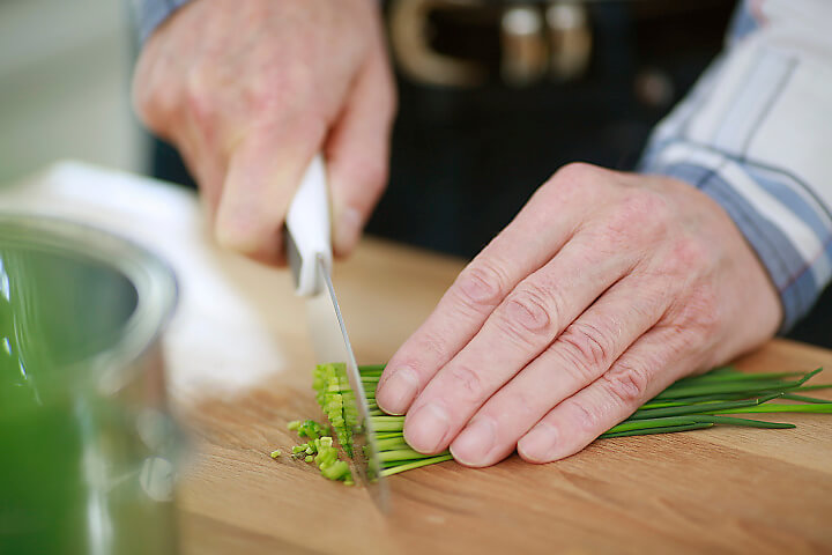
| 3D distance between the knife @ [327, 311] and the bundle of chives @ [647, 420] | 13 centimeters |
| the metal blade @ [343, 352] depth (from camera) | 43 centimeters |
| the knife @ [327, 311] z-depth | 47 centimeters |
